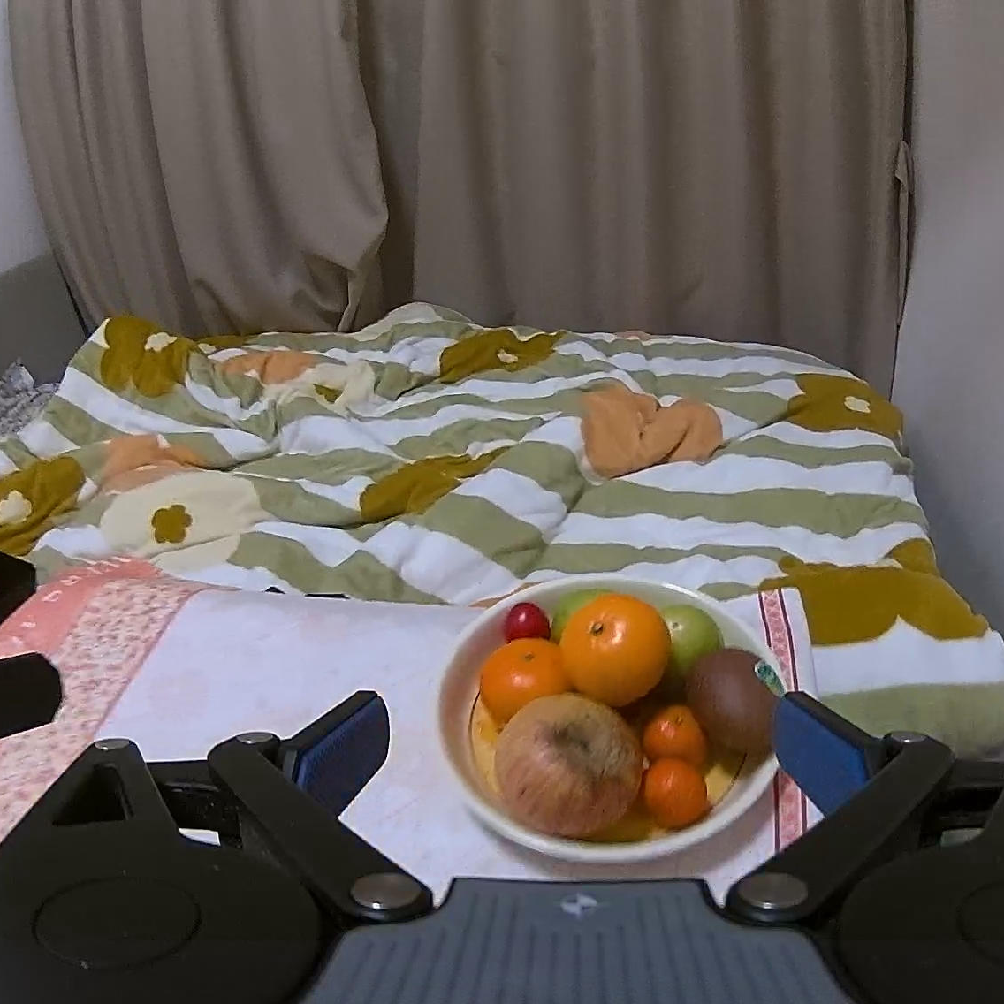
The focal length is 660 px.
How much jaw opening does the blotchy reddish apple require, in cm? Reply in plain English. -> The width across the blotchy reddish apple works out to 7.2cm.
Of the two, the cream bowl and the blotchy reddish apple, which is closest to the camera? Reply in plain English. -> Out of the cream bowl and the blotchy reddish apple, closest to the camera is the blotchy reddish apple.
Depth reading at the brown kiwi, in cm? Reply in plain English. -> Looking through the camera, the brown kiwi is about 32.3cm away.
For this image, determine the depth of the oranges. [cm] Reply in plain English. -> The distance between the lens and the oranges is 33.2cm.
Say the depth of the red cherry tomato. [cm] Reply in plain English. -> The range from the camera to the red cherry tomato is 40.7cm.
